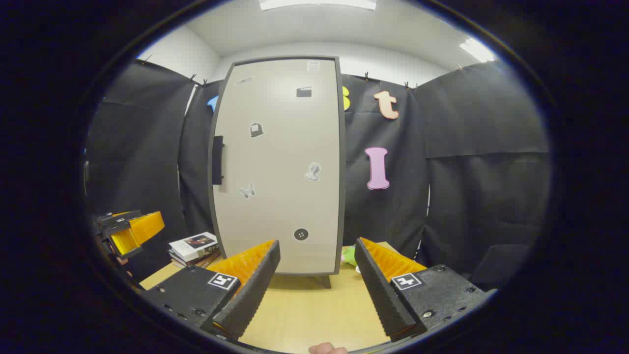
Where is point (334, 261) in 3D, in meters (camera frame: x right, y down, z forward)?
(0.059, 0.291, 0.439)

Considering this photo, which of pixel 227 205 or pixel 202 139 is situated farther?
pixel 202 139

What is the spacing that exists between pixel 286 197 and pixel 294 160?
4.52 inches

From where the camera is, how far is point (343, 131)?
1.327 ft

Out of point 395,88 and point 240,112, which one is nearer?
point 240,112

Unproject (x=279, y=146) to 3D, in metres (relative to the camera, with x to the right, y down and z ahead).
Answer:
(-0.096, -0.102, 0.406)

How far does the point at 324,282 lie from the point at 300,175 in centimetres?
48.4

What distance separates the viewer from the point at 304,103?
15.68 inches

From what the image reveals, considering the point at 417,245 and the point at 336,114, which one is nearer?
the point at 336,114

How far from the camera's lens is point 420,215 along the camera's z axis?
100.0 centimetres

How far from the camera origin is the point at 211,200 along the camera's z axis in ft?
1.364

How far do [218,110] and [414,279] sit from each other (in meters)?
0.595

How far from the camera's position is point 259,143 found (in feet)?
1.323

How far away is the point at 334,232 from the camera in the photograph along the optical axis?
17.01 inches

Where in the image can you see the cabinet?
(277, 167)

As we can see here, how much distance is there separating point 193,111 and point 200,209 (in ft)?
2.818

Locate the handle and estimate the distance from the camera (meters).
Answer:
(217, 160), 0.365 meters

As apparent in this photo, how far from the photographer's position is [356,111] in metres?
0.977

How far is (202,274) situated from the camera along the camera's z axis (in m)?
0.061
